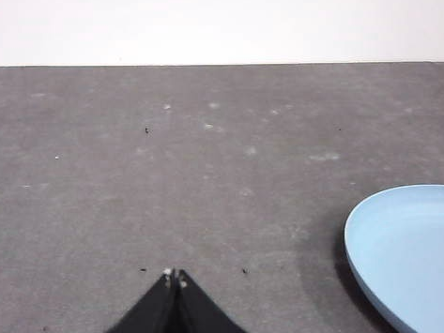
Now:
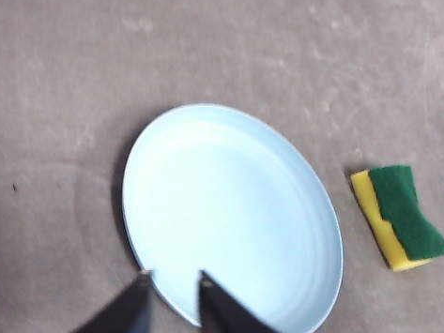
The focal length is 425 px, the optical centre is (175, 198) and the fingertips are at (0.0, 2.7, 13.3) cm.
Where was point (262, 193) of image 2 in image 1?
out of view
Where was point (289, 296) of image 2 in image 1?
out of view
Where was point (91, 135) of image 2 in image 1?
[304, 230]
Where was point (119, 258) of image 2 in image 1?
[365, 327]
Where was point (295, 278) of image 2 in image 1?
out of view
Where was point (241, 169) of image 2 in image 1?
out of view
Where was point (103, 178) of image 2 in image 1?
[325, 261]
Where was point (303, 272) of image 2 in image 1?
out of view
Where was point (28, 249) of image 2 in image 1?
[266, 317]
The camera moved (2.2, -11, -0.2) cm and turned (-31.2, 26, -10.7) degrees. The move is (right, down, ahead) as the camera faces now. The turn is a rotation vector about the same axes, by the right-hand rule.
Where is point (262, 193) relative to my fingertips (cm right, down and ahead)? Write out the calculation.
Same point in image 1: out of view, so can't triangulate
Depth by eye ~ 37.6 cm
Right of the camera = (x - centre x) * depth / focal length = (262 - 175) * 37.6 / 425 = 7.7 cm
Down from the camera = (y - centre y) * depth / focal length = (193 - 198) * 37.6 / 425 = -0.4 cm
From the fingertips = (right, down, depth) - fingertips = (7.7, -0.4, 37.6) - (0.0, 2.7, 13.3) = (7.7, -3.1, 24.3) cm
Is that point where the fingertips would close? no
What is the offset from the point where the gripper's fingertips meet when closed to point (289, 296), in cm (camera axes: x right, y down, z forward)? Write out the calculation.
Same point in image 1: out of view, so can't triangulate
Depth by eye ~ 33.8 cm
Right of the camera = (x - centre x) * depth / focal length = (289 - 175) * 33.8 / 425 = 9.1 cm
Down from the camera = (y - centre y) * depth / focal length = (296 - 198) * 33.8 / 425 = 7.8 cm
From the fingertips = (right, down, depth) - fingertips = (9.1, 7.8, 33.8) - (0.0, 2.7, 13.3) = (9.1, 5.1, 20.5) cm
Is that point where the fingertips would close? no
